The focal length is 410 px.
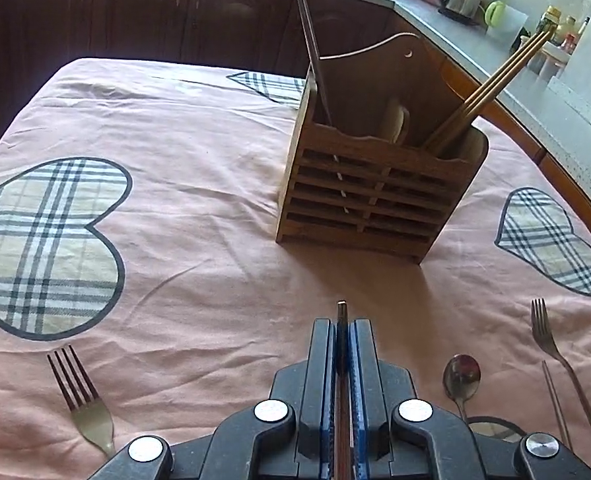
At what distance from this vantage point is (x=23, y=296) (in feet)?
0.811

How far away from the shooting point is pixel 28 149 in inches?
14.09

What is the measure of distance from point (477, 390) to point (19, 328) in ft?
1.123

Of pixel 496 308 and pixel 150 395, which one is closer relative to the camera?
pixel 150 395

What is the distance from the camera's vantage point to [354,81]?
311 mm

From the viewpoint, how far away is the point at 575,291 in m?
0.390

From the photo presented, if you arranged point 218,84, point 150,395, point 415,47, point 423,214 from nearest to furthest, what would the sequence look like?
point 150,395 < point 415,47 < point 423,214 < point 218,84

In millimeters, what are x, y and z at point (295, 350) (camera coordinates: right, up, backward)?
(-1, -78, -279)

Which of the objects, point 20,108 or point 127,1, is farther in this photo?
point 20,108

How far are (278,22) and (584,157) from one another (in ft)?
3.564

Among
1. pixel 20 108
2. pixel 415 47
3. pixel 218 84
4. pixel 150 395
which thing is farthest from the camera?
pixel 20 108

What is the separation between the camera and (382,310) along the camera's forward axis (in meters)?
0.321

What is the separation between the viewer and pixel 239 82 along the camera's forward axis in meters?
0.560

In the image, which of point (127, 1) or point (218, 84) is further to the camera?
point (127, 1)

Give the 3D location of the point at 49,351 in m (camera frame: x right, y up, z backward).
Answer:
(-0.164, -0.073, -0.226)

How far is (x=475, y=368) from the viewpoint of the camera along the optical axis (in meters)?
0.279

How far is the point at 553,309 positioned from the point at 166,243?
1.249 feet

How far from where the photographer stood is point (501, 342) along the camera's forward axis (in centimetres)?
32.0

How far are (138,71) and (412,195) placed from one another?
0.434 m

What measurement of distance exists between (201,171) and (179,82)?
0.210 metres

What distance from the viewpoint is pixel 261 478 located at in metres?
0.064

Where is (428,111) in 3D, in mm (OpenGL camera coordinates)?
(114, 111, -327)

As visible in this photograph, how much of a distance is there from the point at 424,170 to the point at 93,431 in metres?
0.295
